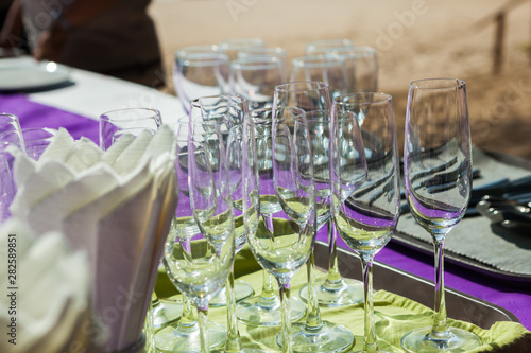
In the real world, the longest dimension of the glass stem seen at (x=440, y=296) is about seventy-eight millimetres.
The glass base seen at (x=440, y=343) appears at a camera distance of eight hundred twelve millimetres.
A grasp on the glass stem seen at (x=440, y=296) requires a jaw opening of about seven millimetres.
